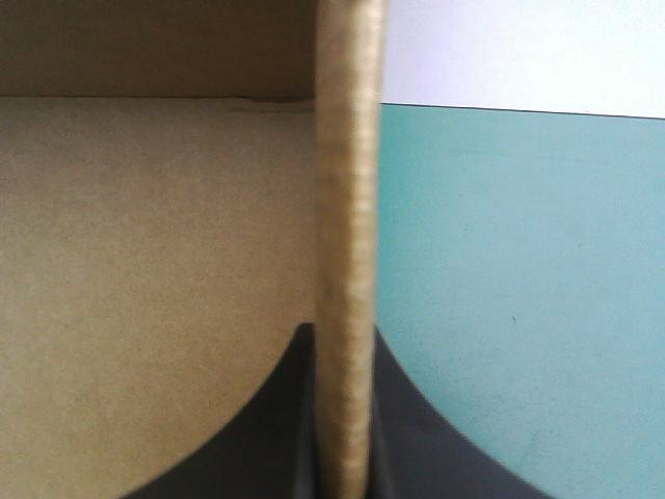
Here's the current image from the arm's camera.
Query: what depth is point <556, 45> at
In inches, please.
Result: About 20.0 in.
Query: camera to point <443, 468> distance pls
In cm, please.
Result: About 6.6 cm.
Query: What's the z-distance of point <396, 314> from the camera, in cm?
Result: About 45.1 cm.
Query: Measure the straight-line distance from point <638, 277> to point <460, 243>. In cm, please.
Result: About 14.1 cm.
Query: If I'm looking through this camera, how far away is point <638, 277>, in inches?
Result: About 16.5 in.
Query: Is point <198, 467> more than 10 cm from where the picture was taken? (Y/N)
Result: N.
